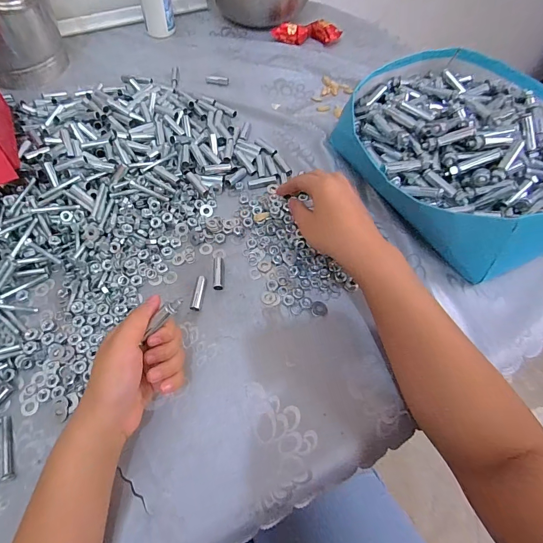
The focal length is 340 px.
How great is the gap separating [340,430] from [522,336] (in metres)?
0.223

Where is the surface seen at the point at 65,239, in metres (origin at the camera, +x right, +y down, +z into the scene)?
(-0.248, -0.038, 0.388)

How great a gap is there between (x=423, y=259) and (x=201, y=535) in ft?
1.157

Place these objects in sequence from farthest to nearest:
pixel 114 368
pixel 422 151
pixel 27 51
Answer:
pixel 27 51
pixel 422 151
pixel 114 368

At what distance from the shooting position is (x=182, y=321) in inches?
14.35

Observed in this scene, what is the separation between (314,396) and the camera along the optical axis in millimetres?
336

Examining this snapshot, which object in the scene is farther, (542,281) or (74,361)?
(542,281)

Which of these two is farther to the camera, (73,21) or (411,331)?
(73,21)

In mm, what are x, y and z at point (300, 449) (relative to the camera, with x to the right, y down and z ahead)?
(24, 159, 309)

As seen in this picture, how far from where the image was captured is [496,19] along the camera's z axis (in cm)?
151.3

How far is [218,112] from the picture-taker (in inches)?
21.34

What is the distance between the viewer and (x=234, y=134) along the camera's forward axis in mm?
511

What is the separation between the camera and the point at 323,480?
0.304 m

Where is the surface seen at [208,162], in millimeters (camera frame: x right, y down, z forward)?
(-91, -153, 474)

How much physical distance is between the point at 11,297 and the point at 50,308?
0.048m

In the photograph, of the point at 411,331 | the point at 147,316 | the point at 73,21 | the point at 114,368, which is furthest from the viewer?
the point at 73,21

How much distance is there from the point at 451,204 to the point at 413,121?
0.345 ft

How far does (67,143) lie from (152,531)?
460 millimetres

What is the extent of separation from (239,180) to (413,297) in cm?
27.4

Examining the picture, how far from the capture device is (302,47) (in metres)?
0.660

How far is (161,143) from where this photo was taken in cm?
47.8

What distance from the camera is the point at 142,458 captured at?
0.963 ft

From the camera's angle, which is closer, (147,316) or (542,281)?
(147,316)
